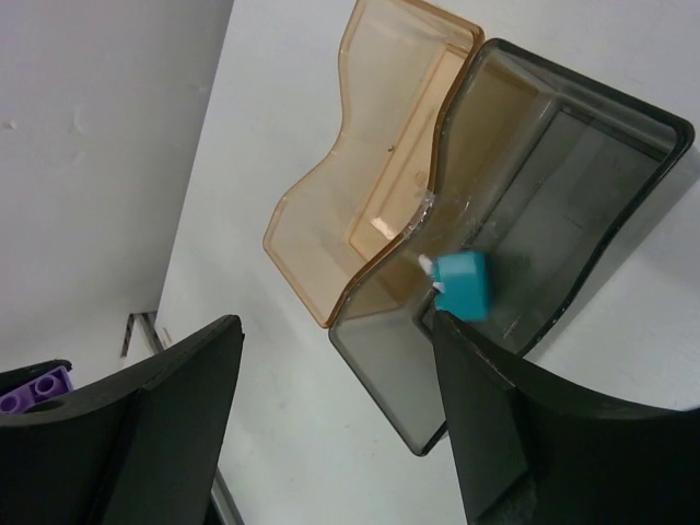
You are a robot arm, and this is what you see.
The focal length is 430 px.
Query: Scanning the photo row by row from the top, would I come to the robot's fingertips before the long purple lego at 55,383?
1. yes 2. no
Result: 1
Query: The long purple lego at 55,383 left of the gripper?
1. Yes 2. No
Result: 1
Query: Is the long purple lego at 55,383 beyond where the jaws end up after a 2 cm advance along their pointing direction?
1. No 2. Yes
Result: 1
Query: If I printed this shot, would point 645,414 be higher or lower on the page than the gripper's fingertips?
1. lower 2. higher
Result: 1
